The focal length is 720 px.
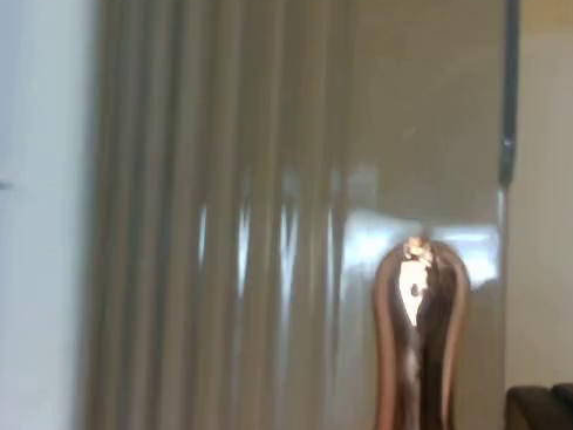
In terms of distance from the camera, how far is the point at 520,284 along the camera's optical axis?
347 millimetres

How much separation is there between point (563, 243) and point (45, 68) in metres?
0.271

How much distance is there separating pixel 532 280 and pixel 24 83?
0.890 ft

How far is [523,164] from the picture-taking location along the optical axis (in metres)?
0.356

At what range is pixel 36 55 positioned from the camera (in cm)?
37.3

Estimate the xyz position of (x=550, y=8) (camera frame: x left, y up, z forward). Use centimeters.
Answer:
(-12.8, 10.0, 36.1)

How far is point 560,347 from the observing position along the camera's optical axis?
0.329 metres

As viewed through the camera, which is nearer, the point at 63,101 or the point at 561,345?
the point at 561,345

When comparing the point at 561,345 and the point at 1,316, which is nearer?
the point at 561,345

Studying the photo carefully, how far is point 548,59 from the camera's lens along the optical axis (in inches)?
14.03

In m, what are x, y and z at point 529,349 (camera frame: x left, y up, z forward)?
(-0.113, -0.063, 0.340)

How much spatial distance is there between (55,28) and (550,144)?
255mm

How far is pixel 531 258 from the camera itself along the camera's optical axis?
346 mm

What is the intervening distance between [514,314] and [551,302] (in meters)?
0.019

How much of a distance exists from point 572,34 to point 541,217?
88 millimetres

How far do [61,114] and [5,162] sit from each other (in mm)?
39

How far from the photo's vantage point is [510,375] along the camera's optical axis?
344mm

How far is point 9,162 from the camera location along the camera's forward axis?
37.5cm

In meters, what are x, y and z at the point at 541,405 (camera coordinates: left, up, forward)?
(-0.038, -0.029, 0.108)

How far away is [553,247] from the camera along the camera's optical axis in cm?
33.9
